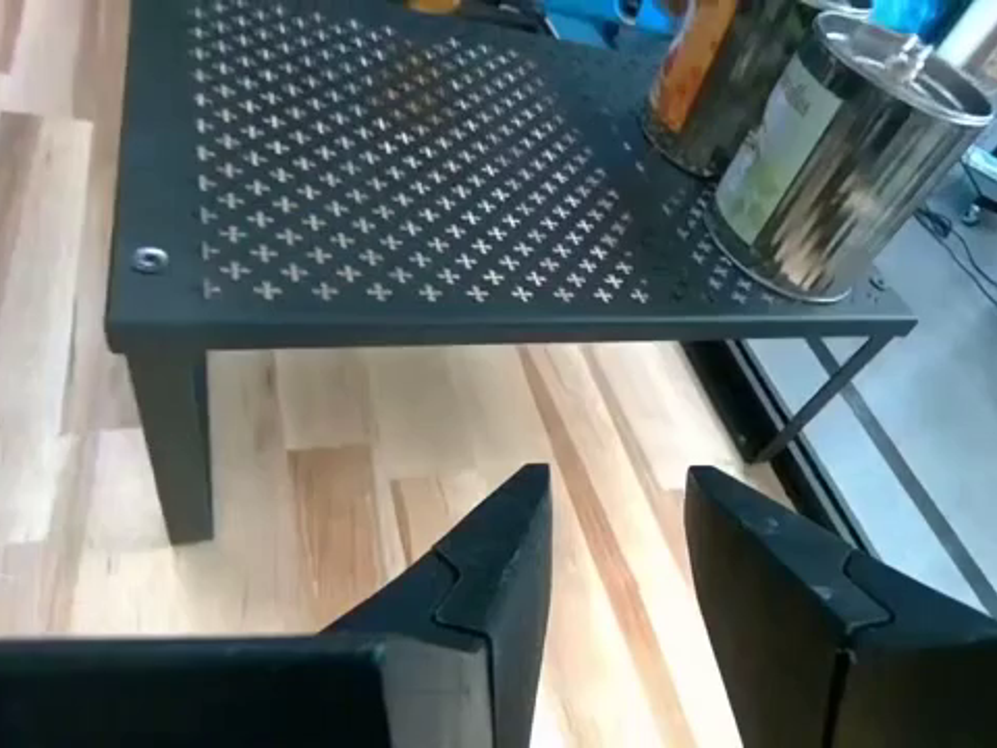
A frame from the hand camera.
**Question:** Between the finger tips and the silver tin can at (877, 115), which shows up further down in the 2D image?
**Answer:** the finger tips

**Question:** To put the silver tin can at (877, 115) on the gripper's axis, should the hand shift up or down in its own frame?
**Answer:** up

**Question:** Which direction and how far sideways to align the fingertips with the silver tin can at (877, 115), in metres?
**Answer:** right: 0.099

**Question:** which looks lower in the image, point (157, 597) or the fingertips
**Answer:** point (157, 597)

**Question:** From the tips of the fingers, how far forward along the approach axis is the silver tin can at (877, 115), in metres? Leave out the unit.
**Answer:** 0.155

